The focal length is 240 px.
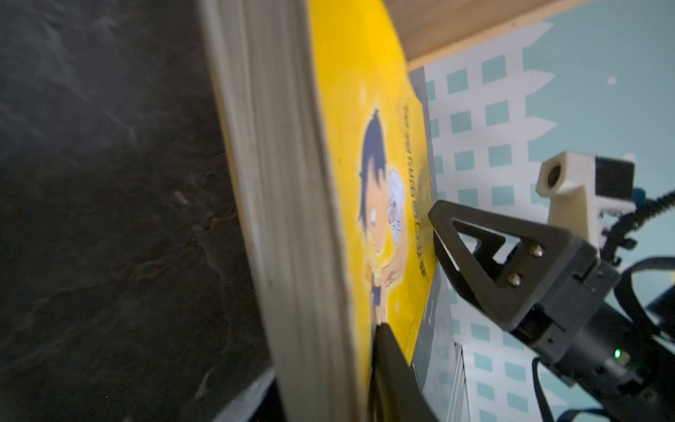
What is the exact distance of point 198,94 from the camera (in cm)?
8.4

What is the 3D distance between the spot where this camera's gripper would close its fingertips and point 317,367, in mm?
41

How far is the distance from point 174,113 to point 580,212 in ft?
0.79

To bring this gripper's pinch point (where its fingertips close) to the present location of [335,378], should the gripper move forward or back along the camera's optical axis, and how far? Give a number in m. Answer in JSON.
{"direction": "back", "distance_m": 0.037}

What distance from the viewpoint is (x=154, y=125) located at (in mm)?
73

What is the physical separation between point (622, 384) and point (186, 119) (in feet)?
0.89

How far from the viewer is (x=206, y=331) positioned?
0.08 m

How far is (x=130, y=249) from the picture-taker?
0.07 metres

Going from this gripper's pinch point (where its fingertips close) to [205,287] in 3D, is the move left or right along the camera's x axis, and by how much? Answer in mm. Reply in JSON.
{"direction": "left", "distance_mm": 47}

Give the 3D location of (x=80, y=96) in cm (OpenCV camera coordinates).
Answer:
(-6.7, -2.6, 6.0)

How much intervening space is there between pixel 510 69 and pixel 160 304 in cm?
45.7

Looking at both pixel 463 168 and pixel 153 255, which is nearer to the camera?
pixel 153 255

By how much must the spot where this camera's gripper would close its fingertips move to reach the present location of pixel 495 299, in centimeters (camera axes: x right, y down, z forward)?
(9.4, 0.3, 4.9)

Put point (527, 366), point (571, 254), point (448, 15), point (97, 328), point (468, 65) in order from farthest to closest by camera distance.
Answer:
point (527, 366) → point (468, 65) → point (571, 254) → point (448, 15) → point (97, 328)

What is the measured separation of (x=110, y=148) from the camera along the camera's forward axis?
6.4cm

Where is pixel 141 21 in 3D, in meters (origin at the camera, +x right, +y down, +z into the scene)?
(-0.061, -0.052, 0.072)

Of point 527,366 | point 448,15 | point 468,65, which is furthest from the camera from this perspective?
point 527,366

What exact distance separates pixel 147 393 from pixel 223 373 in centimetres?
2.3

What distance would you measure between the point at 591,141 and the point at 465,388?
0.46m

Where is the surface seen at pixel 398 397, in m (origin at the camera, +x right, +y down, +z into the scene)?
(0.013, 0.042, 0.055)

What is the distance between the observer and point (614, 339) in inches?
5.78

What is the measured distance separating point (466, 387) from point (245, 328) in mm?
572

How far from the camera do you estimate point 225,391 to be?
0.282 ft

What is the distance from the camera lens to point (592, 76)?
0.987 ft

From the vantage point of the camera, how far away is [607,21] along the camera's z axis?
28.5 centimetres

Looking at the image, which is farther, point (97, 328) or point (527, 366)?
point (527, 366)

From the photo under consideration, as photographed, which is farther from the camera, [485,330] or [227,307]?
[485,330]
